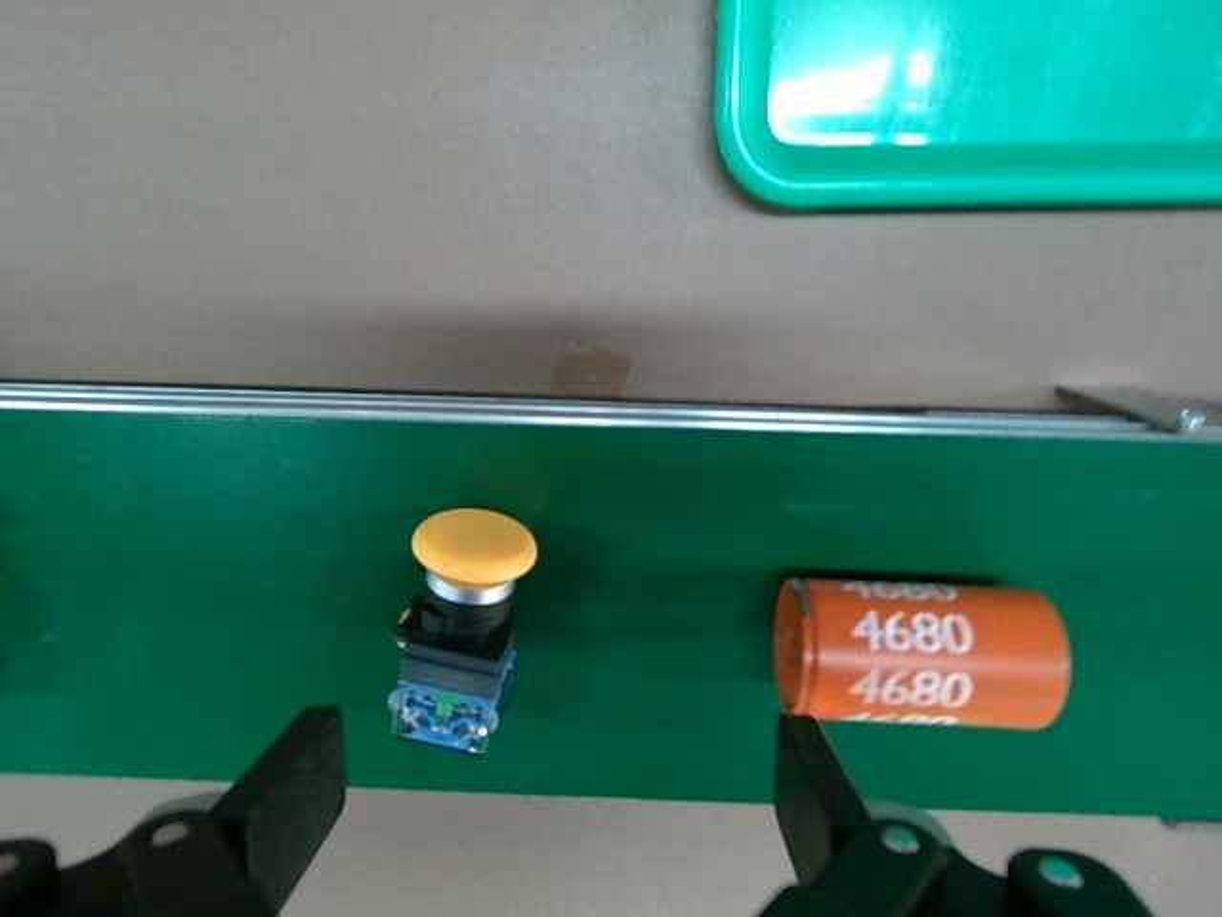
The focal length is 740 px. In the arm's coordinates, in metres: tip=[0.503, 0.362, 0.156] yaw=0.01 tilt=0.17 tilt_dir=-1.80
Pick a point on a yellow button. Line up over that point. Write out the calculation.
Yellow button: pixel (478, 549)
Spot straight below the gripper: (592, 560)
Gap right in the picture ≈ -0.033 m
Gap up in the picture ≈ 0.015 m
Picture right, in the arm's axes = (cos(yaw), sin(yaw)) = (cos(0.01), sin(0.01)) = (1.000, 0.010)
Picture up, in the arm's axes = (-sin(yaw), cos(yaw)) = (-0.010, 1.000)
Move = gap right * picture right + gap up * picture up = -0.033 * (1.000, 0.010) + 0.015 * (-0.010, 1.000) = (-0.033, 0.015) m
New position = tip + move = (0.503, 0.362) + (-0.033, 0.015) = (0.470, 0.377) m
Length of the move = sqrt((-0.033)^2 + 0.015^2) = 0.036 m
Lined up already (within 0.02 m)? 0.036 >= 0.02, so no
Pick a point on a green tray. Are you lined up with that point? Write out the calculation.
Green tray: pixel (875, 104)
Spot straight below the gripper: (592, 560)
Gap right in the picture ≈ 0.104 m
Gap up in the picture ≈ 0.153 m
Picture right, in the arm's axes = (cos(yaw), sin(yaw)) = (cos(0.01), sin(0.01)) = (1.000, 0.010)
Picture up, in the arm's axes = (-sin(yaw), cos(yaw)) = (-0.010, 1.000)
Move = gap right * picture right + gap up * picture up = 0.104 * (1.000, 0.010) + 0.153 * (-0.010, 1.000) = (0.102, 0.154) m
New position = tip + move = (0.503, 0.362) + (0.102, 0.154) = (0.605, 0.516) m
Length of the move = sqrt(0.102^2 + 0.154^2) = 0.185 m
Lined up (within 0.02 m)? 0.185 >= 0.02, so no
